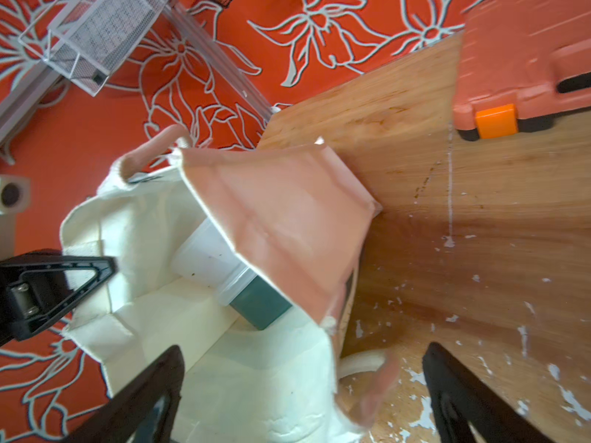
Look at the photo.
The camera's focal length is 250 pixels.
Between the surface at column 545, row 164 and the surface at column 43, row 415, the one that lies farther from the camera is the surface at column 43, row 415.
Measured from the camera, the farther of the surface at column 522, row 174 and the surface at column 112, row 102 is the surface at column 112, row 102.
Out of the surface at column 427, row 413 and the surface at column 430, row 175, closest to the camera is the surface at column 427, row 413.
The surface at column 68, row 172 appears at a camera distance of 0.515 meters.
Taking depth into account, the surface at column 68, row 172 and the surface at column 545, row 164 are 0.762 meters apart.
